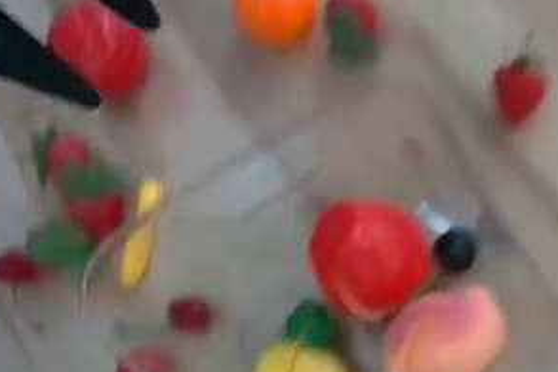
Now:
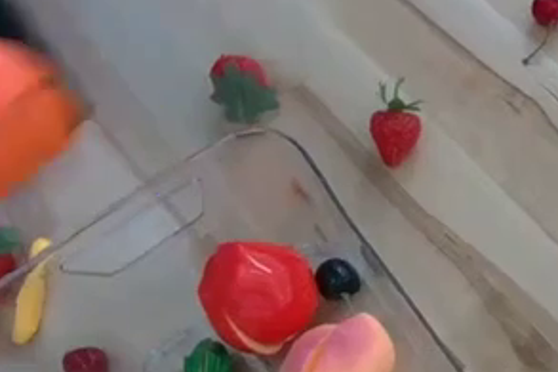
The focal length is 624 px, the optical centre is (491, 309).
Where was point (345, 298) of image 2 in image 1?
[460, 270]
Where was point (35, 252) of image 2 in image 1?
[146, 196]
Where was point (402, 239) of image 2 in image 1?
[520, 208]
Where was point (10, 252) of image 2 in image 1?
[119, 192]
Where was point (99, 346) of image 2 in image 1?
[205, 295]
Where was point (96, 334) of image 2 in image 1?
[201, 282]
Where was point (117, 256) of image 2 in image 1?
[224, 203]
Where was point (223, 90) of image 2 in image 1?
[340, 33]
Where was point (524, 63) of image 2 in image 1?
out of view
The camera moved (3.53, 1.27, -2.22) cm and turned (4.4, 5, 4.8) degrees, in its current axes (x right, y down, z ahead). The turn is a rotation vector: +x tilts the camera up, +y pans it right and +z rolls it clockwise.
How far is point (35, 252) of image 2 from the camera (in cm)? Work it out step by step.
In image 1: (146, 196)
Lens distortion: too large to triangulate
Estimated depth: about 38.4 cm
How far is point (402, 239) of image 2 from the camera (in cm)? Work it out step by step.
In image 1: (520, 208)
Lens distortion: small
Without the rotation = (520, 208) rotated by (-4.4, -5, -4.8) degrees = (459, 257)
Parallax in x = 459 - 402 = 57 px
Pixels from centre = 459 - 491 = -32 px
Depth = (focal length * move right - pixels from centre * move ahead) / parallax = (624 * 3.53 - (-32) * (-2.22)) / 57 = (2202.72 - 71.04) / 57 = 2131.68 / 57 = 37.4 cm
